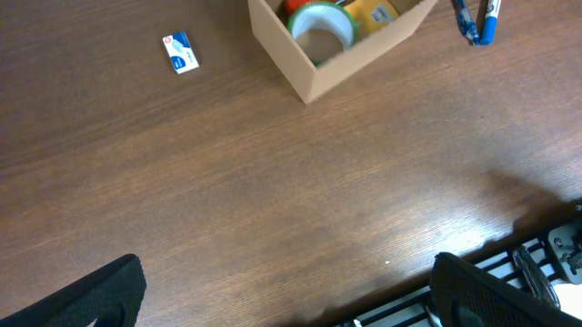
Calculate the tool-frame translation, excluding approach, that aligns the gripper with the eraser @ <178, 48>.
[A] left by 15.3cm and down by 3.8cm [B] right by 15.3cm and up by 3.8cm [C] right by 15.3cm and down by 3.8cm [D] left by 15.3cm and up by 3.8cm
D
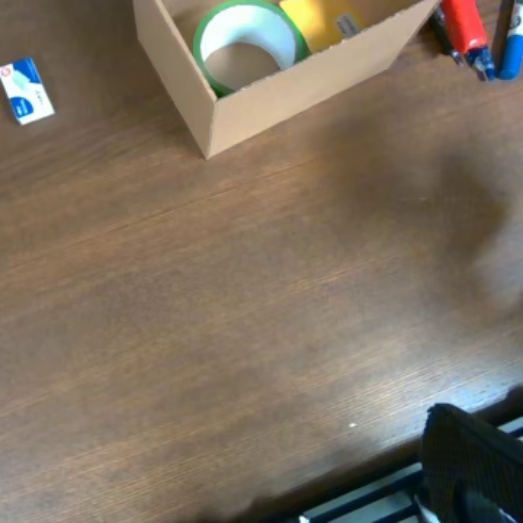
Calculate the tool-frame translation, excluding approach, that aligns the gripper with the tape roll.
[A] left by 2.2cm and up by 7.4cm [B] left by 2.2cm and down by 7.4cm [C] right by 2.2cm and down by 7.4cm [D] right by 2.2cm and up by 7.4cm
D
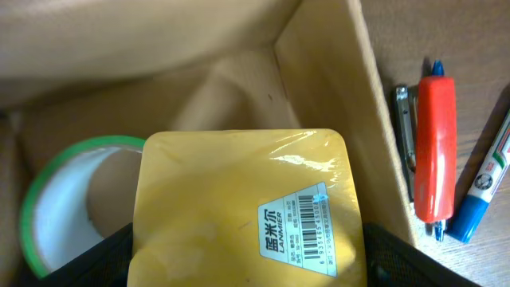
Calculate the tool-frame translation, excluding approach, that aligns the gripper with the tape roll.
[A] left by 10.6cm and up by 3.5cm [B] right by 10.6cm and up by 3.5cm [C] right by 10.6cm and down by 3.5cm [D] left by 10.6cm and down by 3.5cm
D
